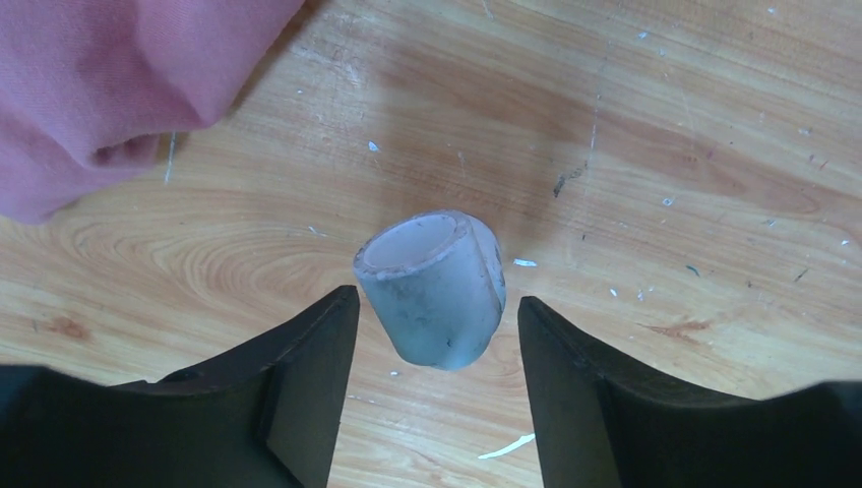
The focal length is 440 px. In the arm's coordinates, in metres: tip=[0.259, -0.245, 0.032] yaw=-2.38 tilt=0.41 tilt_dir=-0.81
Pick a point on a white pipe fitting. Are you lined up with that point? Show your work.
White pipe fitting: at (431, 290)
Spot straight below the gripper: (436, 303)
Error right in the image ~ -0.002 m
Error up in the image ~ 0.023 m
Image right, in the arm's axes = (cos(yaw), sin(yaw)) = (cos(-2.38), sin(-2.38)) = (-0.724, -0.690)
Image up, in the arm's axes = (-sin(yaw), cos(yaw)) = (0.690, -0.724)
Move = error right * image right + error up * image up = -0.002 * (-0.724, -0.690) + 0.023 * (0.690, -0.724) = (0.017, -0.015) m
Target = tip + move = (0.259, -0.245) + (0.017, -0.015) = (0.276, -0.260) m
Length of the move = sqrt(0.017**2 + (-0.015)**2) = 0.023 m
Lined up (within 0.02 m)? 0.023 >= 0.02, so no
